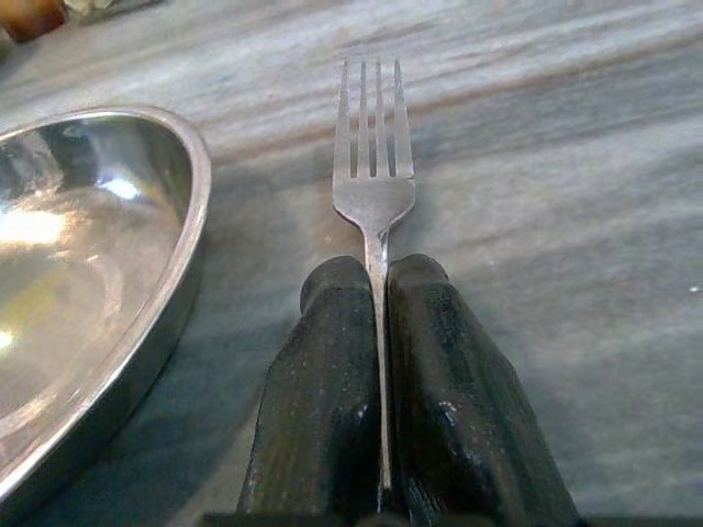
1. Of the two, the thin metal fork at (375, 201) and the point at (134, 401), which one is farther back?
the thin metal fork at (375, 201)
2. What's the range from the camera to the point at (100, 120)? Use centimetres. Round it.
approximately 14 cm
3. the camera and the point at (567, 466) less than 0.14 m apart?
yes
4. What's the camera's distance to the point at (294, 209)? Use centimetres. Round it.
approximately 13 cm
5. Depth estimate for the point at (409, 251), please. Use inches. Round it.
approximately 4 in
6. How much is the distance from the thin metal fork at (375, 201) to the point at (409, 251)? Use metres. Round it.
approximately 0.02 m
